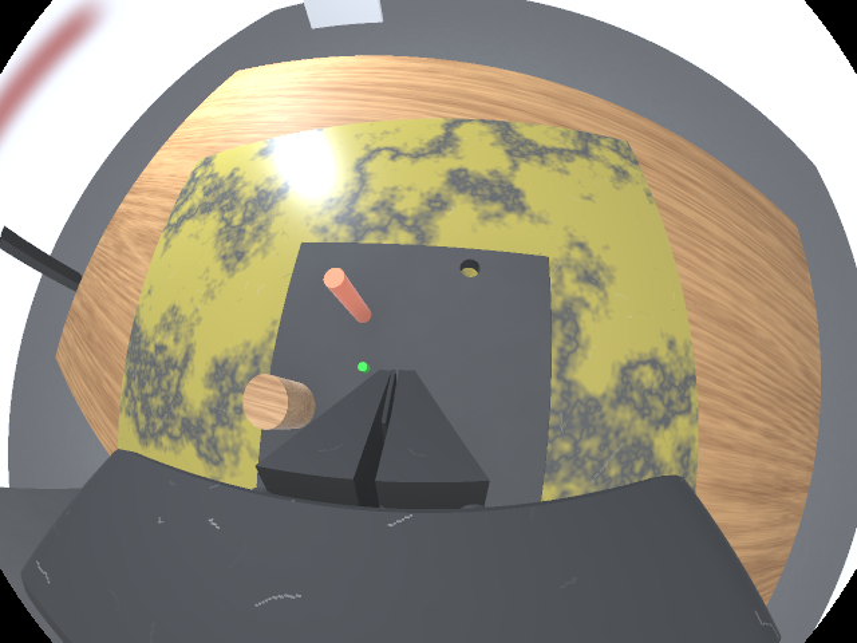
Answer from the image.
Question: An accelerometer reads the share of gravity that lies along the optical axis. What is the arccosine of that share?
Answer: about 18°

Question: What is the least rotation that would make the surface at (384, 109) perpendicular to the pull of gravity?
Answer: about 0°

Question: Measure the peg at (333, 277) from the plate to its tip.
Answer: about 0.06 m

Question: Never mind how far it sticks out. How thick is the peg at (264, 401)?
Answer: about 0.03 m

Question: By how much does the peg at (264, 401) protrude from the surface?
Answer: about 0.04 m

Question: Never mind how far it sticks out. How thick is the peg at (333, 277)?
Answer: about 0.01 m

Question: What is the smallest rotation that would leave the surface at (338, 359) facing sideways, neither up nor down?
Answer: about 90°

